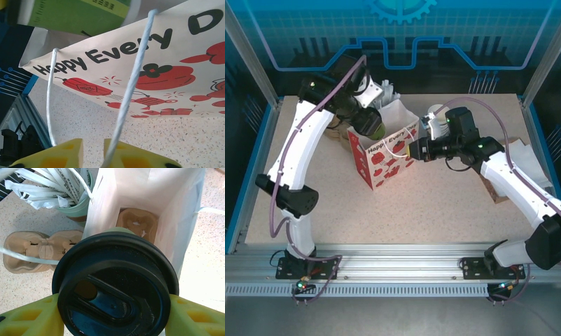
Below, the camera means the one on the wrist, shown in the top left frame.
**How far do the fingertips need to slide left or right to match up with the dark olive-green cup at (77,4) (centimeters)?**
left 1.3 cm

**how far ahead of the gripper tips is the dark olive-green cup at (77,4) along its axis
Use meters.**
0.079 m

